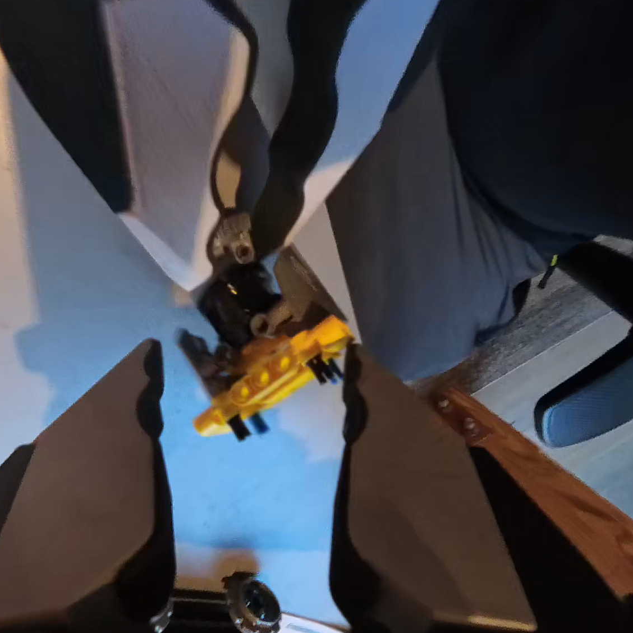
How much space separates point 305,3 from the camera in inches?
3.85

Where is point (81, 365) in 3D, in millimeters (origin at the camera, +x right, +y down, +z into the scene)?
(-96, 21, 170)

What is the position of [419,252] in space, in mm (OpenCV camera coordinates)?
(68, -39, 347)

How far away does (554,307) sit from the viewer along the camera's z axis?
145.4 centimetres

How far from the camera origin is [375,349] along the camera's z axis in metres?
0.376

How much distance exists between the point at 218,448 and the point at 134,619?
160mm

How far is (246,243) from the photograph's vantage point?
15.8 cm

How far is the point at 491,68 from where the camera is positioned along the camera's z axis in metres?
0.273

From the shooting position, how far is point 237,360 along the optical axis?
5.95 inches

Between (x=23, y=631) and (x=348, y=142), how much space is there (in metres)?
0.121

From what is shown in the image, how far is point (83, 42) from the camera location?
6.5 centimetres

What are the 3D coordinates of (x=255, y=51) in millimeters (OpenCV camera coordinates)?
(-12, -44, 85)

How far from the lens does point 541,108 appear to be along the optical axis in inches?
10.44

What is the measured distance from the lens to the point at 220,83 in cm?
8.4
